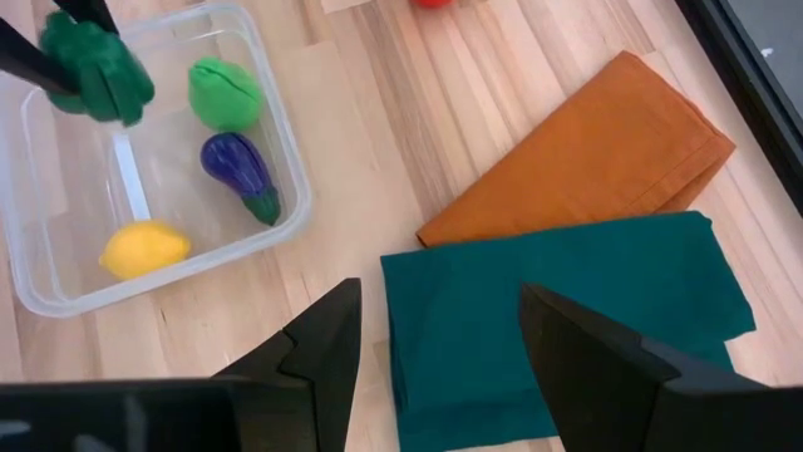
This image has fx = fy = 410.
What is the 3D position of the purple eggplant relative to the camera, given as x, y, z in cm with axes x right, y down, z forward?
(-11.2, -4.6, 27.6)
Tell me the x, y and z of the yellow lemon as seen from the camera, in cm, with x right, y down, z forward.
(-15.8, 1.0, 25.5)
